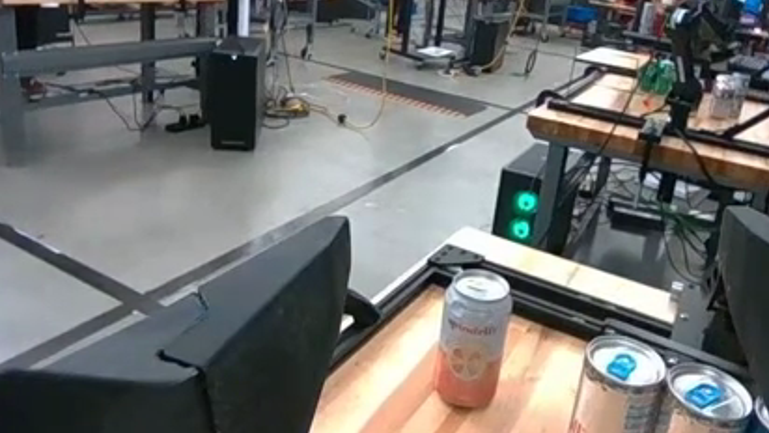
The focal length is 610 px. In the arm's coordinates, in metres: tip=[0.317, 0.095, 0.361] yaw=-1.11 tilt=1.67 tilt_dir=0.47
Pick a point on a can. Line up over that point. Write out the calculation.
Can: pixel (615, 415)
Going straight down, the gripper lands: below the image
Offset right in the image ~ 0.117 m
Offset up in the image ~ 0.235 m
Image right, in the arm's axes = (cos(yaw), sin(yaw)) = (cos(-1.11), sin(-1.11)) = (0.445, -0.896)
Image up, in the arm's axes = (-sin(yaw), cos(yaw)) = (0.896, 0.445)
Move = offset right * image right + offset up * image up = 0.117 * (0.445, -0.896) + 0.235 * (0.896, 0.445) = (0.263, 0.000) m
Target = tip + move = (0.317, 0.095) + (0.263, 0.000) = (0.580, 0.095) m
Length of the move = sqrt(0.263**2 + 0.000**2) = 0.263 m
Lined up before the move (within 0.02 m)? 0.263 >= 0.02, so no
